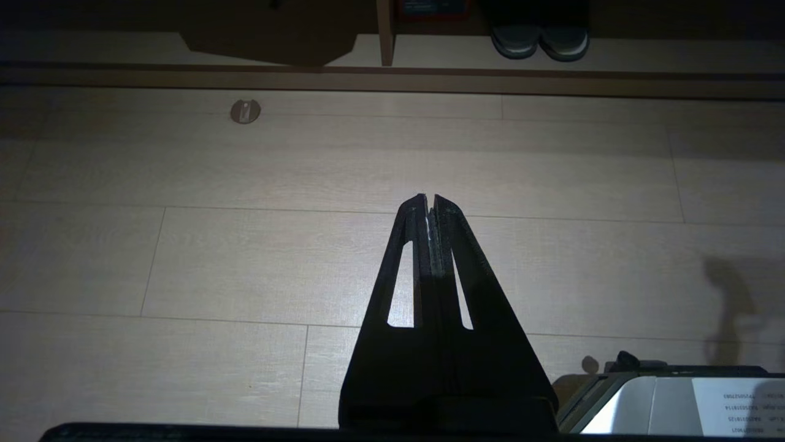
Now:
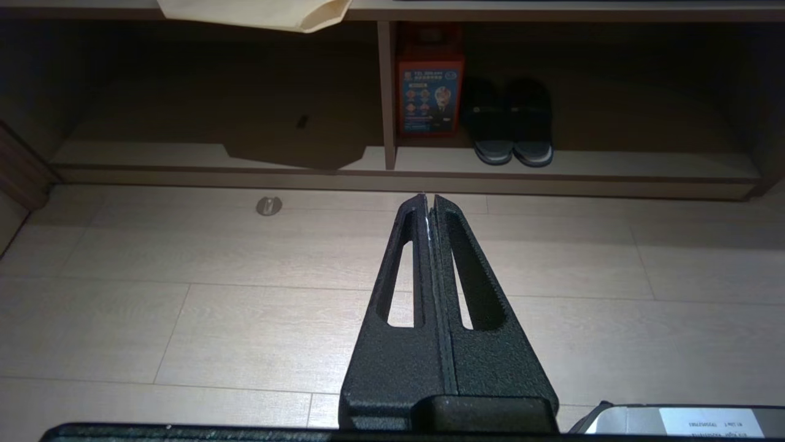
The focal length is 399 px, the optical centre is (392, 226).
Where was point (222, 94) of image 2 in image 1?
out of view
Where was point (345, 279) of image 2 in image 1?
[338, 199]
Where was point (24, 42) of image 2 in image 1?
out of view
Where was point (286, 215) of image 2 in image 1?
[266, 123]
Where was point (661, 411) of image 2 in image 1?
[694, 382]
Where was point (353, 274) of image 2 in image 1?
[347, 194]
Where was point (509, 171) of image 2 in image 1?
[532, 67]
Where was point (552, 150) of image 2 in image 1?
[588, 38]
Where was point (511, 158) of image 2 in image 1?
[536, 50]
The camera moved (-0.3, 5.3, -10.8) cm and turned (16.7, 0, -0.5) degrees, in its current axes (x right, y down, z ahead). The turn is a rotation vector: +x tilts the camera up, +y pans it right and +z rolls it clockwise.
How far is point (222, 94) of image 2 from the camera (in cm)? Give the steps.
Same point in image 1: out of view, so can't triangulate
Estimated depth ≈ 103.0 cm
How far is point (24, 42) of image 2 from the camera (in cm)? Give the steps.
Same point in image 1: out of view, so can't triangulate
Estimated depth ≈ 85.3 cm
